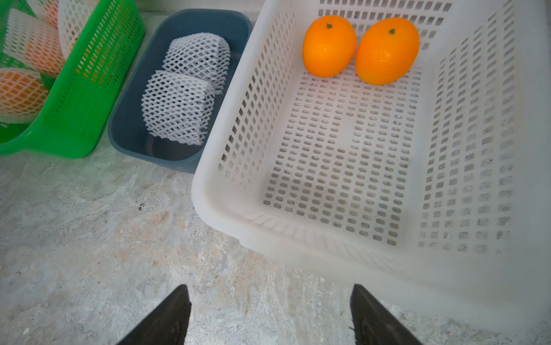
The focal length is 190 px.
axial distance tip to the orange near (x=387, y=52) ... 22 centimeters.
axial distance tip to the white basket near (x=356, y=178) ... 17 centimeters.
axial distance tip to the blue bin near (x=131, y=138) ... 22 centimeters.
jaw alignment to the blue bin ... 21 centimeters left, 1 centimeter up.
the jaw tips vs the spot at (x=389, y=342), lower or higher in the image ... Higher.
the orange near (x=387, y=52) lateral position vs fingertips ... 15 centimeters right.
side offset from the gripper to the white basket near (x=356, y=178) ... 12 centimeters right.
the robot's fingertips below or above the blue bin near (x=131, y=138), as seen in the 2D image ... Below.
